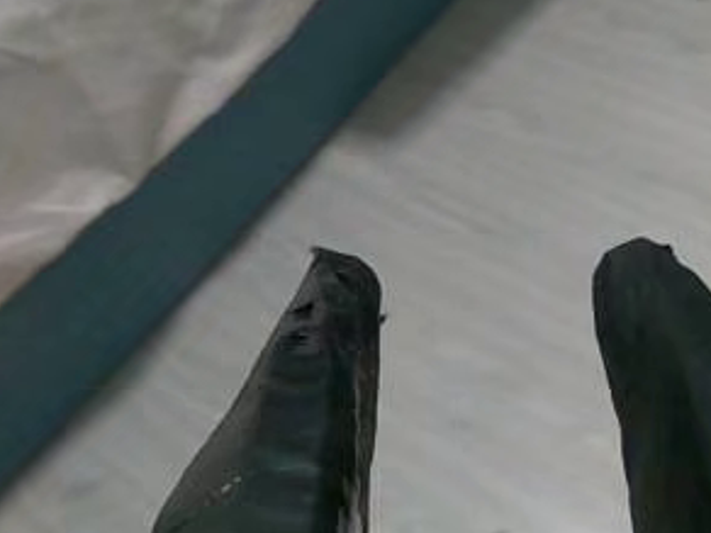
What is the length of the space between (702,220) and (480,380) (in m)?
0.261

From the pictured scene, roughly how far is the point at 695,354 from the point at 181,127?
76.2 centimetres

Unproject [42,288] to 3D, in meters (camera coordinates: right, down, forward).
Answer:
(-0.241, 0.016, 0.781)

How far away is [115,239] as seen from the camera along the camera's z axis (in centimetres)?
82.5

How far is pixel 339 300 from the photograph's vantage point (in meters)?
0.091

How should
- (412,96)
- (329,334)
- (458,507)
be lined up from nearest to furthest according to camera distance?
(329,334) → (458,507) → (412,96)

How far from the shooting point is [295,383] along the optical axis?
0.079m

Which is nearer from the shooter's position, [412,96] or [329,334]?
[329,334]

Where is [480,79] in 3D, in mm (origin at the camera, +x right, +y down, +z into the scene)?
(135, -200, 1053)

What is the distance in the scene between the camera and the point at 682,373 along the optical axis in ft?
0.260

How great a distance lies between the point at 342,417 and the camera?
7.8 centimetres

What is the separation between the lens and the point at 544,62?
1053 mm

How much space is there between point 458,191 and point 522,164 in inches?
2.72

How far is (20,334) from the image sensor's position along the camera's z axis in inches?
31.03

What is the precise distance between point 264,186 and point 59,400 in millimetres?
271

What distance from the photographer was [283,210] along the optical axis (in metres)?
0.998

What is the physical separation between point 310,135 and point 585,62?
0.306 meters

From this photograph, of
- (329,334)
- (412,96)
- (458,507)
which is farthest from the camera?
(412,96)

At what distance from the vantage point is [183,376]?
2.995ft

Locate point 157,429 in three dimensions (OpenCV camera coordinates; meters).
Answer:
(-0.172, 0.141, 0.889)

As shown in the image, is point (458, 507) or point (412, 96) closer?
point (458, 507)

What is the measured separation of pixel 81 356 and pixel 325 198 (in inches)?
11.14
